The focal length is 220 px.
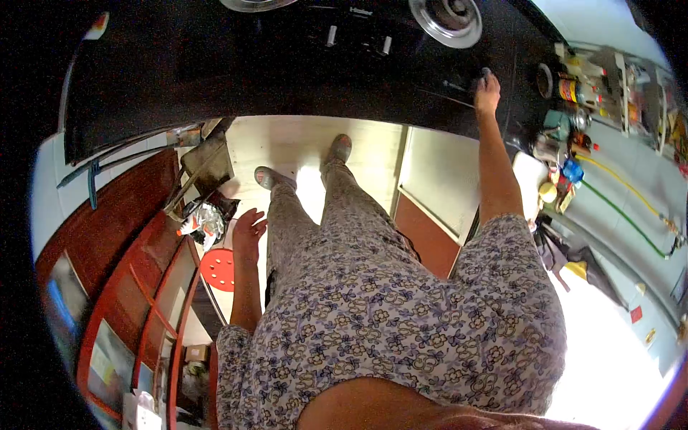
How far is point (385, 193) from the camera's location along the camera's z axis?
4.904 ft

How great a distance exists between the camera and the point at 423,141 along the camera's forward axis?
1.097 meters

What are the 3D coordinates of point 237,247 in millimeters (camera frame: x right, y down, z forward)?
(-261, 56, 379)

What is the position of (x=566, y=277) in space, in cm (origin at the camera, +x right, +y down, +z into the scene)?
(91.0, 26.6, 67.8)

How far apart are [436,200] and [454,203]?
98 mm

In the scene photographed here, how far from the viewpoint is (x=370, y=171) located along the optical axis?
1417mm

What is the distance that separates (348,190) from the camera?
0.675 metres

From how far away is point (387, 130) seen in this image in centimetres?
132.9

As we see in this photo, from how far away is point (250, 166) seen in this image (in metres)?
1.093

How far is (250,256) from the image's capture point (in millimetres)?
394

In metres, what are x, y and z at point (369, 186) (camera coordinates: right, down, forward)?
(0.005, -0.226, 1.482)

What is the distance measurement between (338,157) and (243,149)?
531 mm

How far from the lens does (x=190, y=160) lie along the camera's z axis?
86.7cm

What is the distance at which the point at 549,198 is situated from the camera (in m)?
0.673
